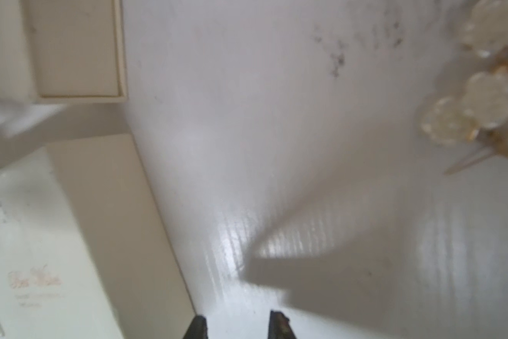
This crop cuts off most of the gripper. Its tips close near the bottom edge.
Operator: Is the earrings at (490,89) to your left, gripper-wise?
Robot: No
